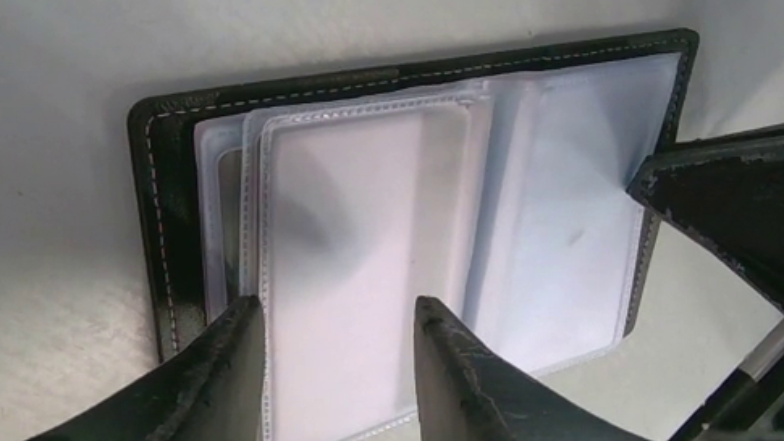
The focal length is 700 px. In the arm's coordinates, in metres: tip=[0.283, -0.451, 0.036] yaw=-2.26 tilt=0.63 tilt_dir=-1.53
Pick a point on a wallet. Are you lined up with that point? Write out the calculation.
Wallet: at (353, 193)
Where the gripper would land, going straight down: (312, 286)
Gap right in the image ≈ 0.010 m
Gap up in the image ≈ 0.020 m
Image right, in the arm's axes = (cos(yaw), sin(yaw)) = (cos(-2.26), sin(-2.26)) = (-0.636, -0.772)
Image up, in the arm's axes = (-sin(yaw), cos(yaw)) = (0.772, -0.636)
Move = gap right * image right + gap up * image up = 0.010 * (-0.636, -0.772) + 0.020 * (0.772, -0.636) = (0.009, -0.020) m
Goal = tip + move = (0.283, -0.451) + (0.009, -0.020) = (0.292, -0.471) m
Length of the move = sqrt(0.009^2 + (-0.020)^2) = 0.022 m
Lined up (within 0.02 m)? 0.022 >= 0.02, so no
